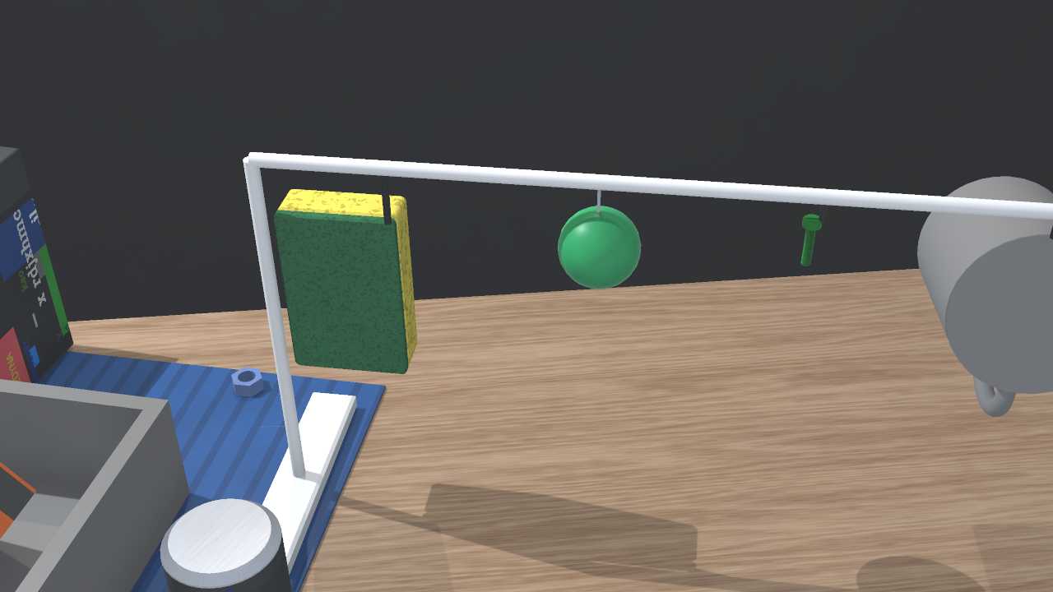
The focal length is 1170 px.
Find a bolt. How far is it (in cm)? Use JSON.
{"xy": [811, 228], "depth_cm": 57.6}
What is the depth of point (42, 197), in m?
1.105
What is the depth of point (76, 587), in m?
0.607
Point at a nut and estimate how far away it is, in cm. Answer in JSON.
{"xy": [248, 381], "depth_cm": 80.6}
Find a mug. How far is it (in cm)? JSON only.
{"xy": [995, 291], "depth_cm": 58.0}
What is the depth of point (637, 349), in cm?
85.5
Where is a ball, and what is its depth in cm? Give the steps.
Location: (599, 247)
Edge pixels: (570, 218), (628, 276)
Size in pixels = sqrt((628 - 570)^2 + (276 - 218)^2) = 82 px
True size: about 4.2 cm
Depth = focal length * true size / size in pixels = 1170 * 4.2 / 82 = 59.9 cm
